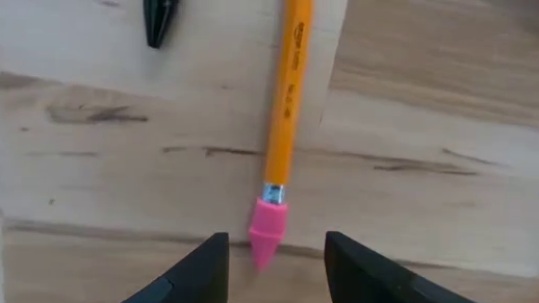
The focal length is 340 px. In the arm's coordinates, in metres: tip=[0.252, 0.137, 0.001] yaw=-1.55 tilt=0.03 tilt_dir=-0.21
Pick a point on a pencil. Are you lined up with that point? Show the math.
Pencil: at (271, 209)
Going straight down, the gripper lands at: (278, 230)
Error right in the image ≈ -0.003 m
Error up in the image ≈ 0.009 m
Image right, in the arm's axes = (cos(yaw), sin(yaw)) = (cos(-1.55), sin(-1.55)) = (0.021, -1.000)
Image up, in the arm's axes = (-sin(yaw), cos(yaw)) = (1.000, 0.021)
Move = error right × image right + error up × image up = -0.003 × (0.021, -1.000) + 0.009 × (1.000, 0.021) = (0.009, 0.003) m
Target = tip + move = (0.252, 0.137) + (0.009, 0.003) = (0.261, 0.140) m
Length of the move = √(0.009² + 0.003²) = 0.009 m
Lined up (within 0.02 m)? 0.009 < 0.02, so yes
